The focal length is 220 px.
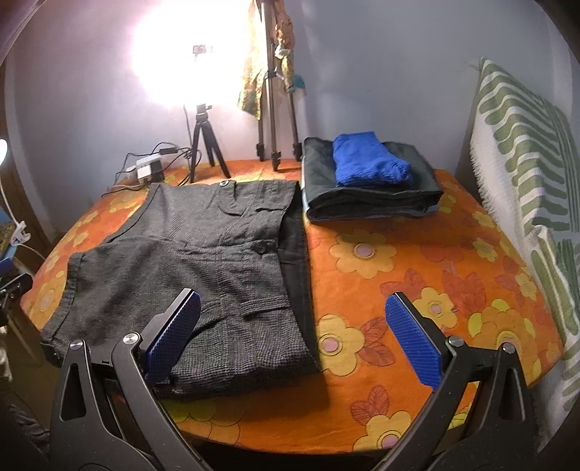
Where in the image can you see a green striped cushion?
(526,174)

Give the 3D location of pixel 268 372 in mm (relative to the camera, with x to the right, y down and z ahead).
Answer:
(-19, 122, 163)

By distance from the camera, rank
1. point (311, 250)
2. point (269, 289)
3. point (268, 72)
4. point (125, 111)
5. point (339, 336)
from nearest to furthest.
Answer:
point (339, 336), point (269, 289), point (311, 250), point (268, 72), point (125, 111)

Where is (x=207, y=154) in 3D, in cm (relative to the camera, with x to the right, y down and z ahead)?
(-23.9, -21.8, 58.2)

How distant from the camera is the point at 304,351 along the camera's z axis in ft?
0.568

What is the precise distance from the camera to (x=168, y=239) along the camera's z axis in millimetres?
310

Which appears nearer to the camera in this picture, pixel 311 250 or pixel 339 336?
pixel 339 336

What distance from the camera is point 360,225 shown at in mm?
369

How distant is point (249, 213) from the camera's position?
1.256 ft

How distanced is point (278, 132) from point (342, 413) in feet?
2.029

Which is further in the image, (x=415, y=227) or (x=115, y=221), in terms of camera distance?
(x=115, y=221)

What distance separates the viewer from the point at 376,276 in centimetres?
28.2

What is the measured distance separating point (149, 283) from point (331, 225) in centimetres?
30.0

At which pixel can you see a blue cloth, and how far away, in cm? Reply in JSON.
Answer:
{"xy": [370, 163], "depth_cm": 37.0}

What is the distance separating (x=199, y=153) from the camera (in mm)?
626

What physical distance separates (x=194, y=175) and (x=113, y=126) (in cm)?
46.6

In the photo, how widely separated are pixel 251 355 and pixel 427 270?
264mm

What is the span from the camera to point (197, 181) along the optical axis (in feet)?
1.786

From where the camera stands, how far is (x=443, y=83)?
1.353 feet
